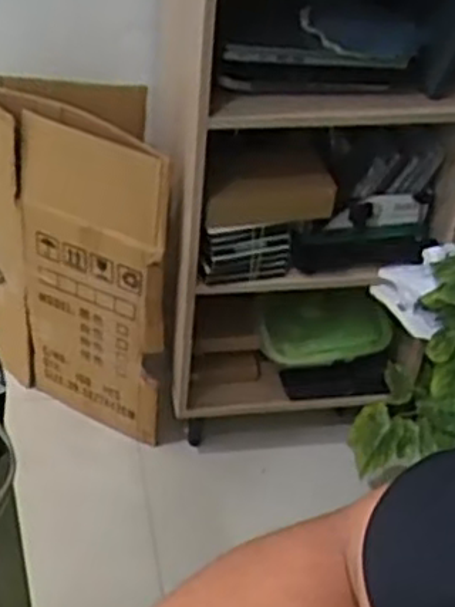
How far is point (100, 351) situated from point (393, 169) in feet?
1.78

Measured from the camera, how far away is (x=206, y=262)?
122.7cm

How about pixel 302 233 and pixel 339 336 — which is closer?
pixel 302 233

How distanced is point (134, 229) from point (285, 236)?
8.54 inches

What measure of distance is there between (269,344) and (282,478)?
0.26 metres

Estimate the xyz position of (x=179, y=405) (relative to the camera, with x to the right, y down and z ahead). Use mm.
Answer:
(-80, 171, 1434)

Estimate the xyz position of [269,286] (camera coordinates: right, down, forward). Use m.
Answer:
(0.060, -0.023, 1.279)

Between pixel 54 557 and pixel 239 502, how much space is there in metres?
0.33

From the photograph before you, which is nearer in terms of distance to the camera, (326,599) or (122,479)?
(326,599)

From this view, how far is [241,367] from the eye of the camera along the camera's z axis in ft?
4.85

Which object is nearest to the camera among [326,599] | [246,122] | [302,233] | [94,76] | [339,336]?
[326,599]

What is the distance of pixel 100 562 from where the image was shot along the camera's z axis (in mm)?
1418

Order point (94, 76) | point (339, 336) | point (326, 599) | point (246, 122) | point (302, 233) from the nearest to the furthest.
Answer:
point (326, 599) → point (246, 122) → point (302, 233) → point (339, 336) → point (94, 76)

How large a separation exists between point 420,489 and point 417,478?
0.01 m

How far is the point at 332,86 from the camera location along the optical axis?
3.626 feet

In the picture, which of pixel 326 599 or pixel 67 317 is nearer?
pixel 326 599

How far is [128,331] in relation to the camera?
138.6 cm

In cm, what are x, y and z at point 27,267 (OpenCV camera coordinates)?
(-32.8, -5.7, 141.9)

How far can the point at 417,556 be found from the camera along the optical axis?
0.35 m

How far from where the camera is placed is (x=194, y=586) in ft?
1.27

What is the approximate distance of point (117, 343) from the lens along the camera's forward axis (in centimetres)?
140.4

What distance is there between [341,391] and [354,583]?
1087 millimetres

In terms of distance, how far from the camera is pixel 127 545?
1.46m
